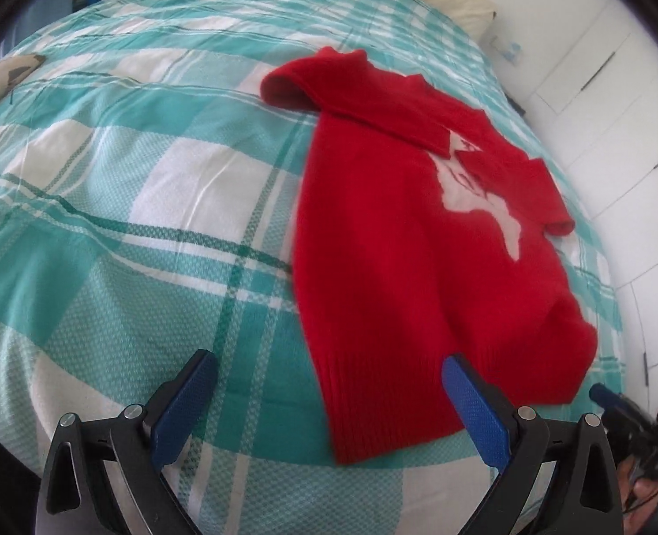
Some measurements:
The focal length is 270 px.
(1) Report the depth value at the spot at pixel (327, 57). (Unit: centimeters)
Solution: 21.0
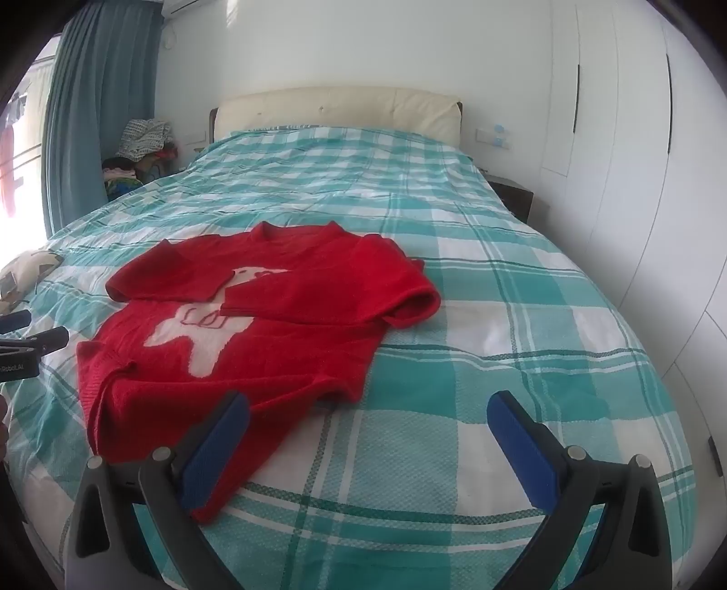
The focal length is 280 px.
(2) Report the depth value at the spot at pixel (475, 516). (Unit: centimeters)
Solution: 13.4
